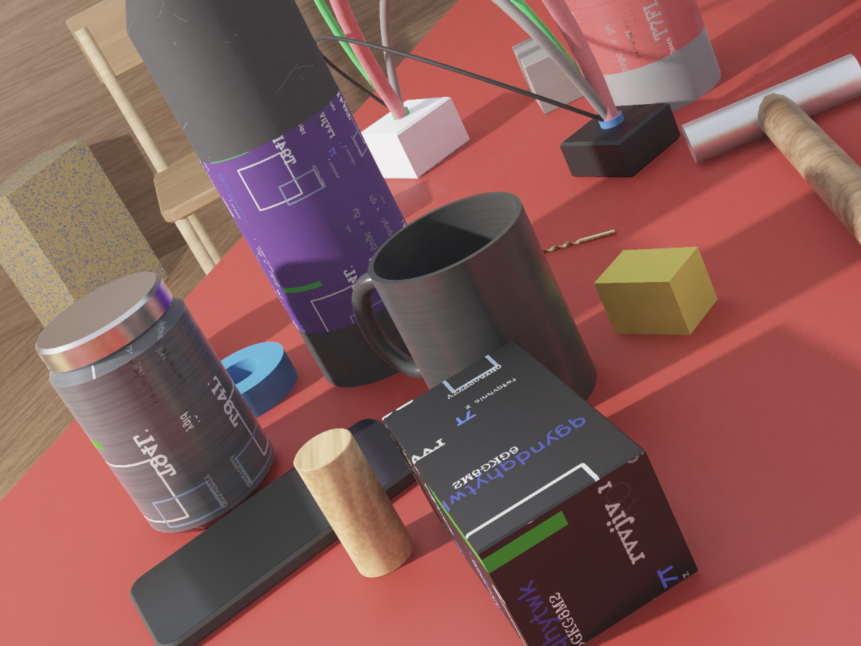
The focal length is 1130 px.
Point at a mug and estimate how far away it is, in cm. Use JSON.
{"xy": [471, 294], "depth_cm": 50.4}
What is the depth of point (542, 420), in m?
0.43
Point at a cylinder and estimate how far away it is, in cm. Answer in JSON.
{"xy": [354, 502], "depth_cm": 48.2}
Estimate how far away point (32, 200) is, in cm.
310.9
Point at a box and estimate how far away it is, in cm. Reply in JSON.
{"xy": [542, 497], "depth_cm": 39.4}
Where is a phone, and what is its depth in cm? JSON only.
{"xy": [251, 549], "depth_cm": 54.9}
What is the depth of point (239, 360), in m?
0.73
